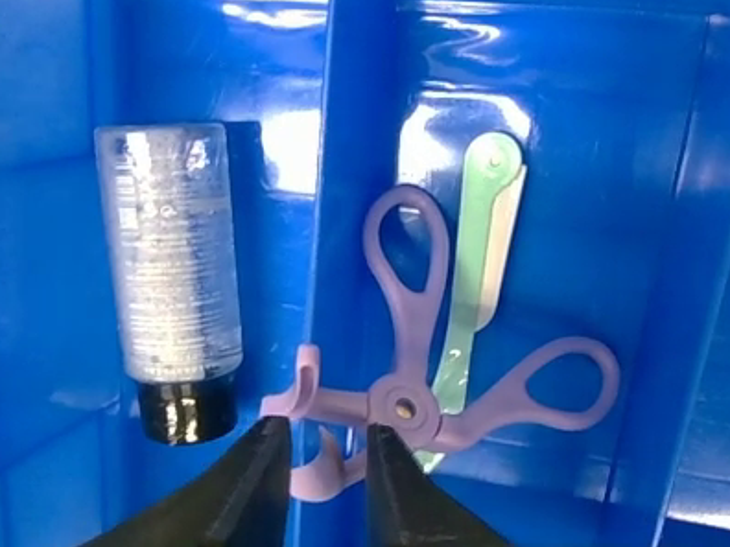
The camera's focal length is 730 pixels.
### What would the black cap measure tip to tip, in m? Tell me briefly.
Physically, the black cap is about 0.027 m in length.

### How wide does the black cap measure, in m? Tell me briefly.
The black cap is roughly 0.018 m across.

